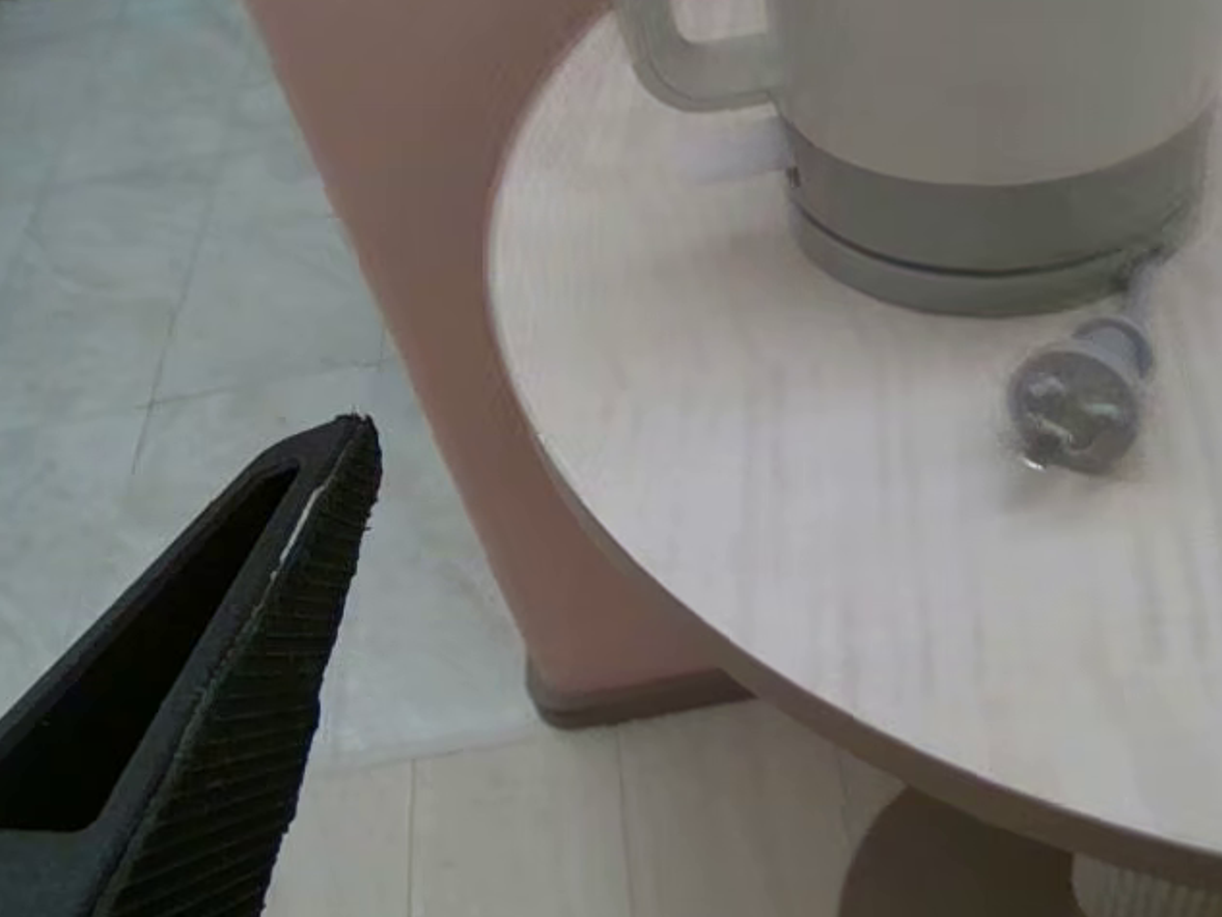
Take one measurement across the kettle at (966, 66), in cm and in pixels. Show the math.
True size ≈ 16.8 cm
Edge pixels: (634, 66), (1221, 66)
Apparent size = 1221 - 634 = 587 px
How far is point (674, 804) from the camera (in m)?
1.177
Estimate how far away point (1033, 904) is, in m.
1.053
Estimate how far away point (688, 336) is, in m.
0.412
